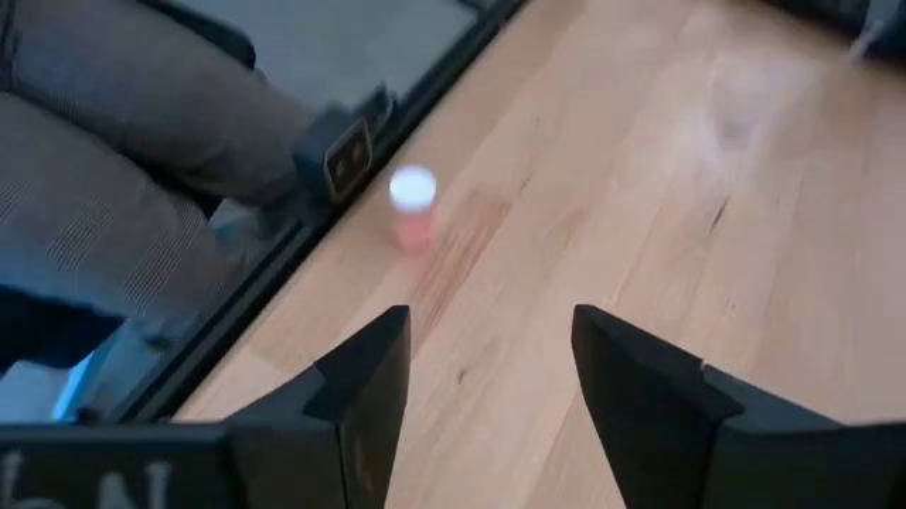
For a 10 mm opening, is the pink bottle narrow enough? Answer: No
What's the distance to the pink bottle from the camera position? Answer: 263 mm
